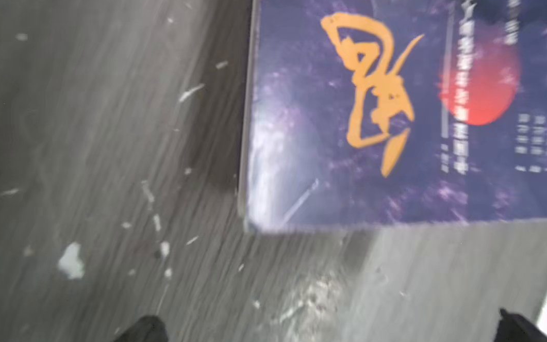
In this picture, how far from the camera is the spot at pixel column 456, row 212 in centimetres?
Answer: 11.1
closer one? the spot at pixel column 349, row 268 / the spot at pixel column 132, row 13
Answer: spot at pixel column 132, row 13
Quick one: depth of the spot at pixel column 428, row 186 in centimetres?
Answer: 10.8
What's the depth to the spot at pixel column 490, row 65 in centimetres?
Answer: 10.8
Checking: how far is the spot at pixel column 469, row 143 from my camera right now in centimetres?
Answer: 11.0
